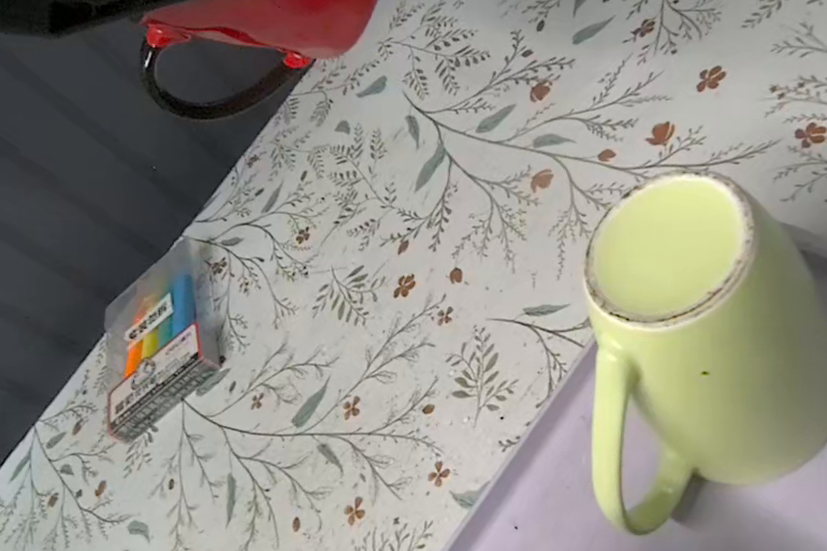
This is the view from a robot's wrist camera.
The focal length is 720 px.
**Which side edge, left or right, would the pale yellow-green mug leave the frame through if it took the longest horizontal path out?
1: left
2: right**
1

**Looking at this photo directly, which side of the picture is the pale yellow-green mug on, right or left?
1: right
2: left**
1

